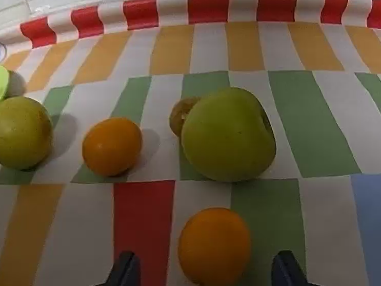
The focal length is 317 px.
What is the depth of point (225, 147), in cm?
14.8
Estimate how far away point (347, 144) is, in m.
0.189
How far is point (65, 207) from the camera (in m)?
0.172
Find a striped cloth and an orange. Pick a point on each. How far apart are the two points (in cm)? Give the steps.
Striped cloth: pixel (379, 209), depth ~ 15.5 cm
Orange: pixel (213, 248), depth ~ 12.3 cm
Offset across the image ~ 9.4 cm
Depth offset = 15.5 - 12.3 = 3.2 cm
Straight-line distance = sqrt(offset across the image**2 + depth offset**2) = sqrt(9.4**2 + 3.2**2) = 9.9 cm
